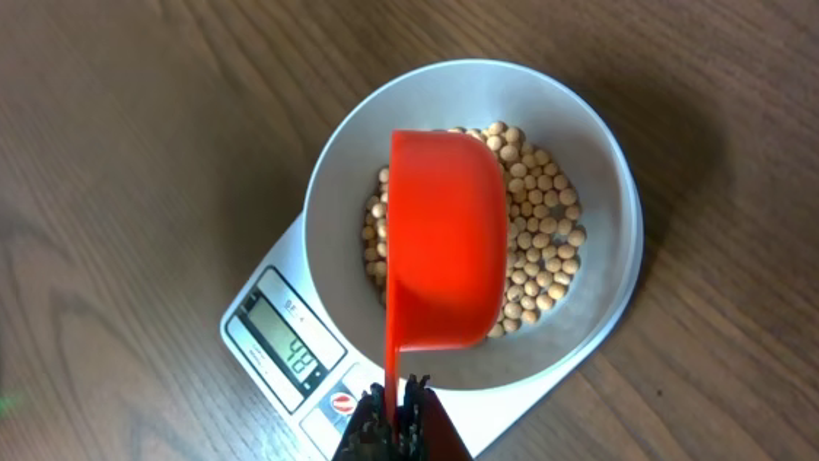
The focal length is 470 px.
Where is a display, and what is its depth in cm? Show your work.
Location: (280, 336)
Edges: (253, 306), (309, 373)
Apparent size = √((309 − 253)² + (373 − 306)²) = 87 px
Real size ≈ 5.1 cm
Distance from the camera = focal length × real size / apparent size = 470 × 5.1 / 87 = 27.6 cm
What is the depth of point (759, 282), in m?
0.205
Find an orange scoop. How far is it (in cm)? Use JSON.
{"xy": [433, 242], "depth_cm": 9.9}
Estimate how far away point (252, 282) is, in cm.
27.3
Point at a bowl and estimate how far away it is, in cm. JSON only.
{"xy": [468, 94], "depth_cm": 18.3}
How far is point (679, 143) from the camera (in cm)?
21.8
